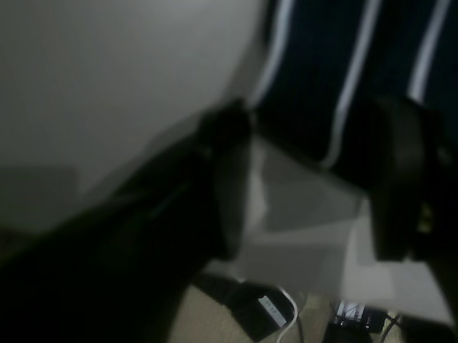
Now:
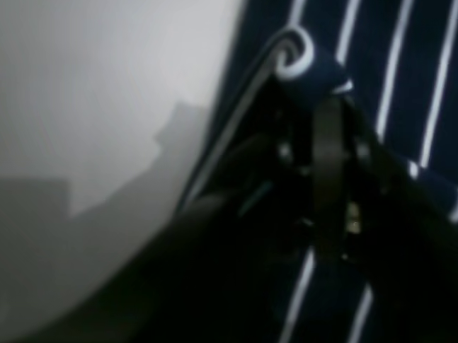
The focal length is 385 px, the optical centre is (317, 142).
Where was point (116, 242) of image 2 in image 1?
out of view
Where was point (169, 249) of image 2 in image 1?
on the gripper
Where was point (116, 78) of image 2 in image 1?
out of view
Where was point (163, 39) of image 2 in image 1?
out of view
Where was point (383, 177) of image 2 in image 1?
on the gripper
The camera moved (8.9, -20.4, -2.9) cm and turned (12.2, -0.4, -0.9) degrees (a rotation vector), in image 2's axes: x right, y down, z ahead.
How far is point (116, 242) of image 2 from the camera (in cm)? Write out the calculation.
In image 1: out of view, so can't triangulate
Depth by eye ≈ 16.5 cm
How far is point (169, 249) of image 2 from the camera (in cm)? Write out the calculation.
In image 1: it moves with the camera, so can't triangulate
Depth by eye ≈ 6.3 cm
